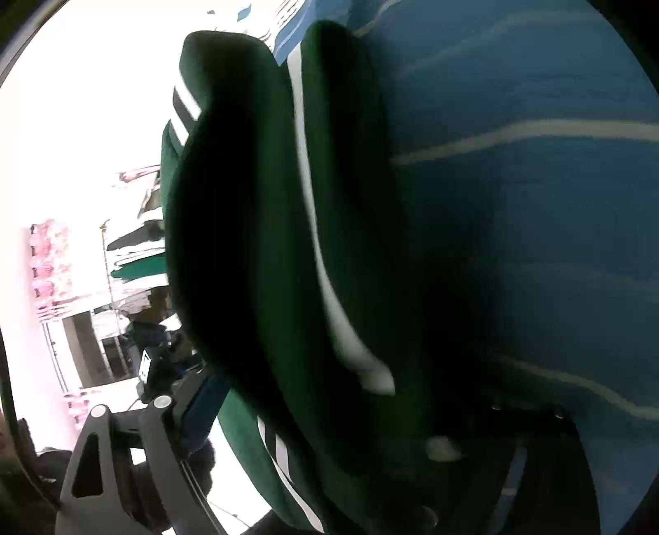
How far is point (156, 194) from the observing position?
168.7 cm

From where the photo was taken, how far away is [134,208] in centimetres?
162.2

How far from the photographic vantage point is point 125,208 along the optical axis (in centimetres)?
159.6
